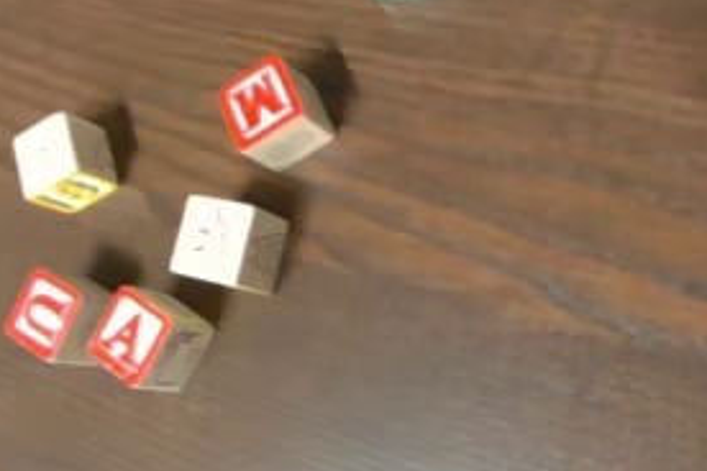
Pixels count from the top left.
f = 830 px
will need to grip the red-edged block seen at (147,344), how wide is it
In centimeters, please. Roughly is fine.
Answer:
about 4 cm
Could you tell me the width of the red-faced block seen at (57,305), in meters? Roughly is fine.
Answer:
about 0.03 m
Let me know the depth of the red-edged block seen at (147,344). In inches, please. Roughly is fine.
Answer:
about 12 in
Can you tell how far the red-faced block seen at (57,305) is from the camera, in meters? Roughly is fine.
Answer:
about 0.34 m
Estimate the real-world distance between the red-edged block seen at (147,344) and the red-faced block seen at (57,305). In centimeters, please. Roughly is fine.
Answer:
about 5 cm
